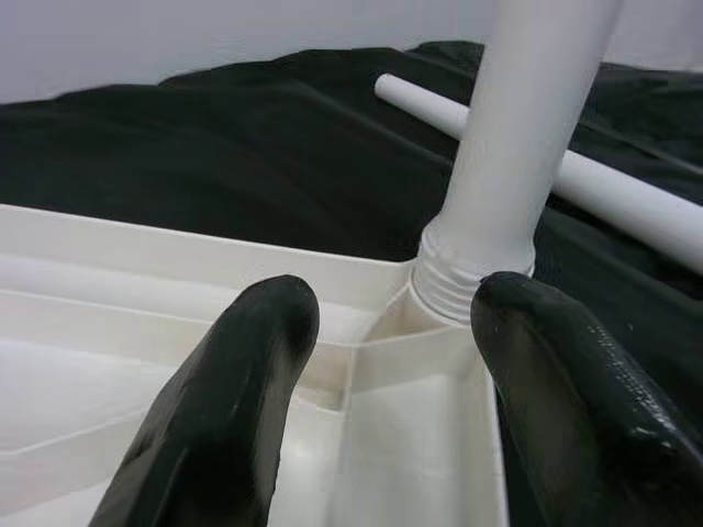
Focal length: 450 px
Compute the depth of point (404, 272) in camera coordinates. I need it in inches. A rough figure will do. 9 inches
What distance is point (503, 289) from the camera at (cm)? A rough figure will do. 9 centimeters
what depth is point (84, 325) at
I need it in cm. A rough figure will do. 20 centimeters
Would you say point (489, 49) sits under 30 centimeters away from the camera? yes
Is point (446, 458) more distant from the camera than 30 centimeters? no
